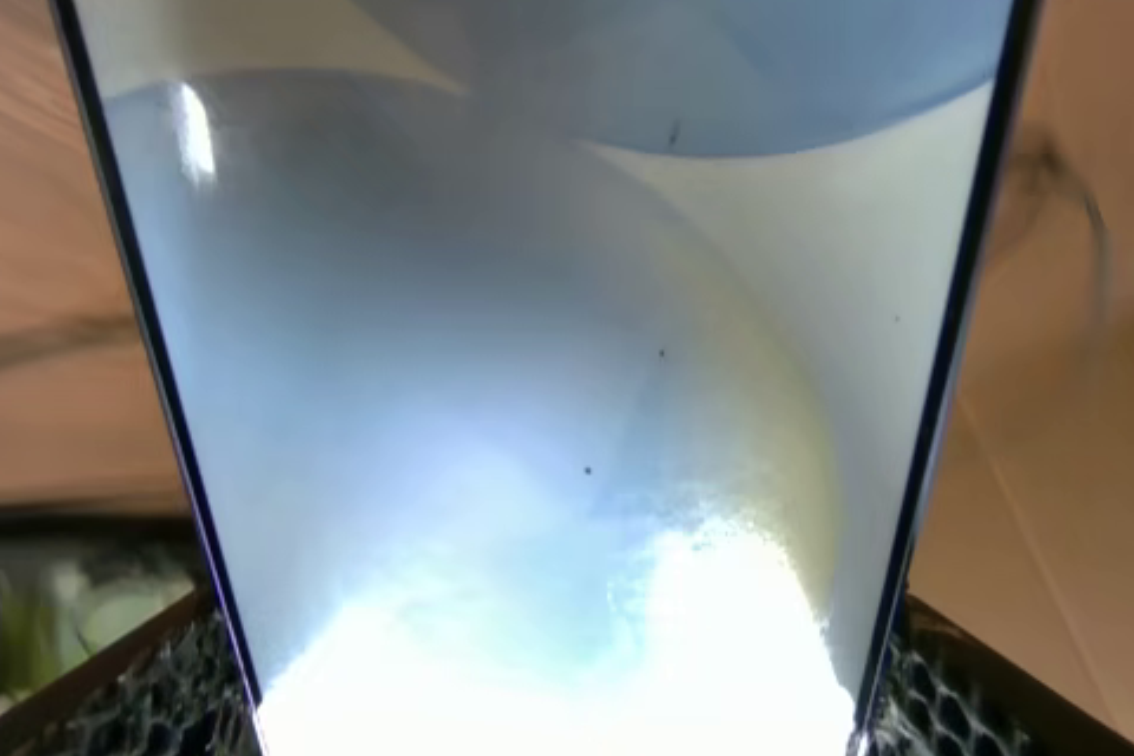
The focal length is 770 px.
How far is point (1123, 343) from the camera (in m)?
0.839
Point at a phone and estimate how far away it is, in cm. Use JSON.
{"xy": [551, 178], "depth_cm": 6.2}
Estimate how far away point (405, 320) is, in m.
0.067
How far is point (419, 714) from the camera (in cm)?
8.5
